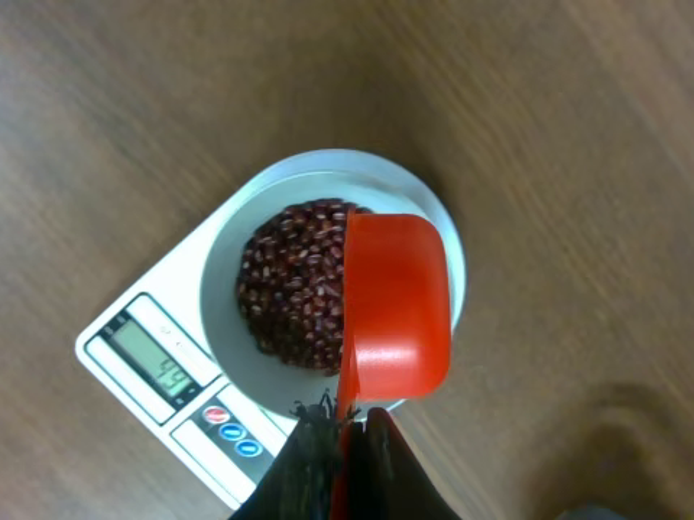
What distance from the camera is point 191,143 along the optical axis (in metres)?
0.287

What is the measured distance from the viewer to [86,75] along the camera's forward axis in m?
0.279

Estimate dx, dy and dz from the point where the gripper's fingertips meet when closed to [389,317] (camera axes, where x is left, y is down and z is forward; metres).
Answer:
(-0.010, -0.020, 0.023)

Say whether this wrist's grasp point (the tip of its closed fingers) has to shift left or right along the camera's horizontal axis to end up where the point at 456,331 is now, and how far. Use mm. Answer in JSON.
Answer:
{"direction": "right", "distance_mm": 72}

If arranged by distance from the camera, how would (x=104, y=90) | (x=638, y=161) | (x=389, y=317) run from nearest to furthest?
1. (x=389, y=317)
2. (x=104, y=90)
3. (x=638, y=161)

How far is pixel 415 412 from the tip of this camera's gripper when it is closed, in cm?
23.4

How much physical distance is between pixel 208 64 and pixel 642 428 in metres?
0.381

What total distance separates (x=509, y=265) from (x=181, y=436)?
235 mm

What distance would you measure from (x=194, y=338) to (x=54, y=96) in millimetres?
167

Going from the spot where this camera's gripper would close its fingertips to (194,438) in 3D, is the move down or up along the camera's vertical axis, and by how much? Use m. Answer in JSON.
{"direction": "down", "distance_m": 0.075}

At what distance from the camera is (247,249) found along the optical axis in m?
0.242

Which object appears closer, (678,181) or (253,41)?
(253,41)

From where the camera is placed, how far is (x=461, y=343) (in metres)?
0.312

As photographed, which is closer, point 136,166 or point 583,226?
point 136,166

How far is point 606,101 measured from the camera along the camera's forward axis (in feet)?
1.008

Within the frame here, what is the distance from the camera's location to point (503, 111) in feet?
0.990

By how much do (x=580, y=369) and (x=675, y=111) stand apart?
0.186 meters

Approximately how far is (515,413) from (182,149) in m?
0.279

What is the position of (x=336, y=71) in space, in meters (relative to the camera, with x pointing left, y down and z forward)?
(0.007, -0.117, 0.291)

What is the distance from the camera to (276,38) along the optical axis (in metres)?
0.286

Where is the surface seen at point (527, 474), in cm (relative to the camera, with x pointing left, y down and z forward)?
(-12.6, 15.0, 32.4)

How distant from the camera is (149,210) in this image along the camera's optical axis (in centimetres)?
28.9

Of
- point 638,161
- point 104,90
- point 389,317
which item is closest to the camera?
point 389,317

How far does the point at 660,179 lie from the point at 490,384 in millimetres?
181

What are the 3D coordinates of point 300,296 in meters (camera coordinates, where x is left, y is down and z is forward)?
(0.025, 0.020, 0.250)

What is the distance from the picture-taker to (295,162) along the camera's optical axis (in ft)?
0.848
